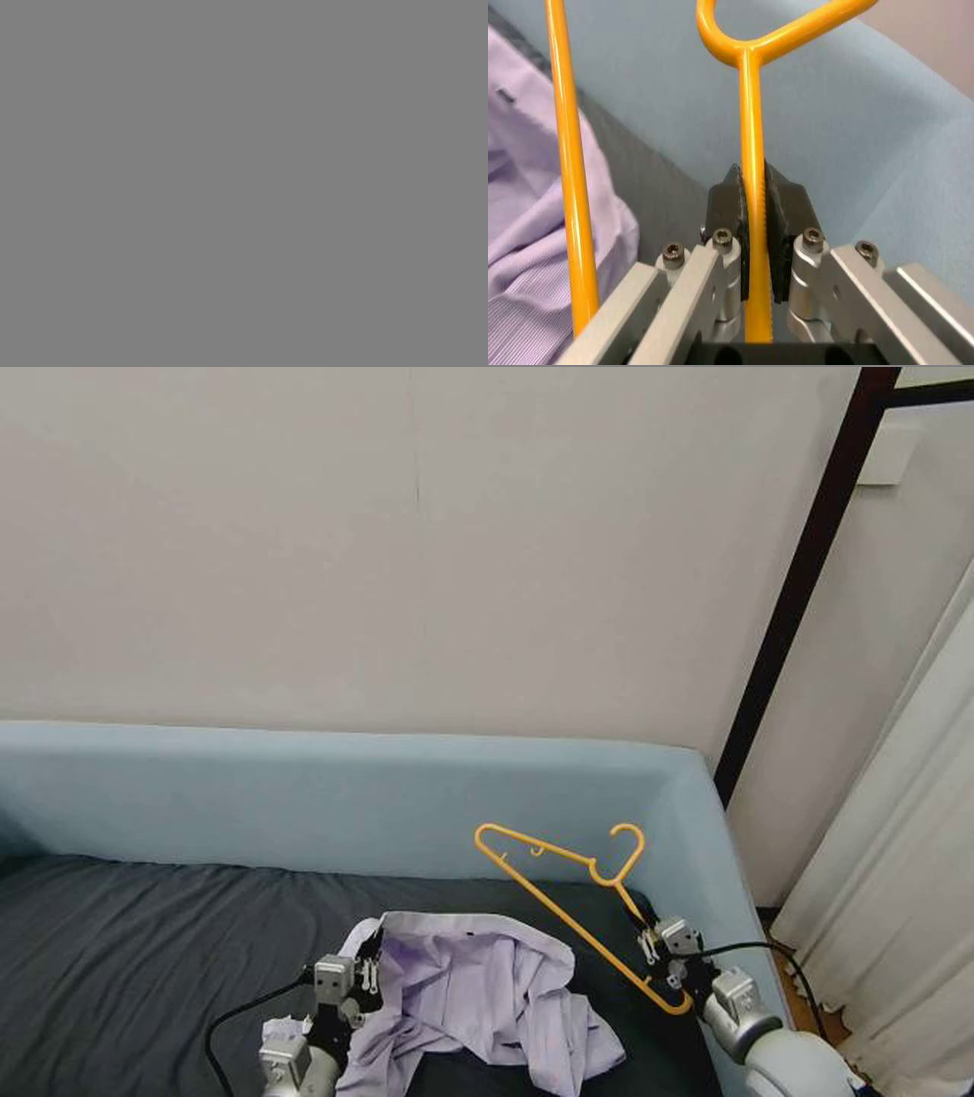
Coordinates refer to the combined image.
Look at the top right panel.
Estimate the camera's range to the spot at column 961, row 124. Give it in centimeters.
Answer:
35.8
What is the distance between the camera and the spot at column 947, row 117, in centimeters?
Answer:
37.1
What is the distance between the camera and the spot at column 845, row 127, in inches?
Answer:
16.9
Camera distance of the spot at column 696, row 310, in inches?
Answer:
2.5
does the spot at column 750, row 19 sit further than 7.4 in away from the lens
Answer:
Yes
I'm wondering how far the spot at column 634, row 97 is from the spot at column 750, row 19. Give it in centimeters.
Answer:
33.0
